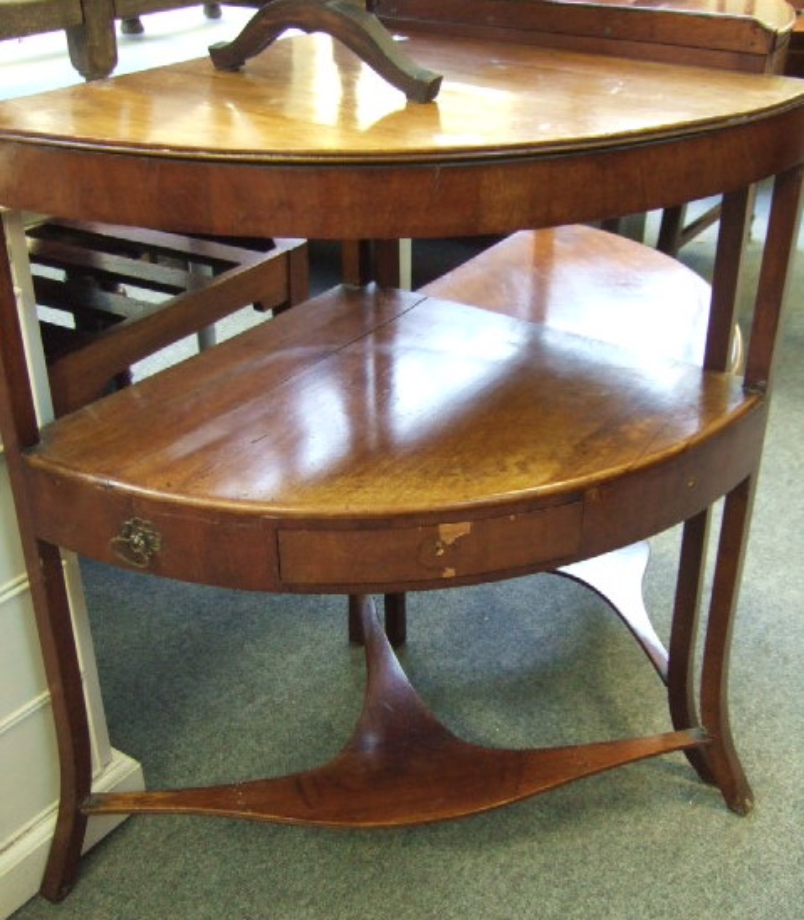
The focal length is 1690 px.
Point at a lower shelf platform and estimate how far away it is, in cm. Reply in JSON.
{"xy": [400, 764], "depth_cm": 160.7}
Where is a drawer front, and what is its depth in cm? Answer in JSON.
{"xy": [430, 549], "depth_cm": 129.8}
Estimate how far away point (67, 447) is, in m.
1.37
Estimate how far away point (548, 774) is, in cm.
154.8
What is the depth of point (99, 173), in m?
1.21
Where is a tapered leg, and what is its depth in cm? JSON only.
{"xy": [66, 722], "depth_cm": 151.9}
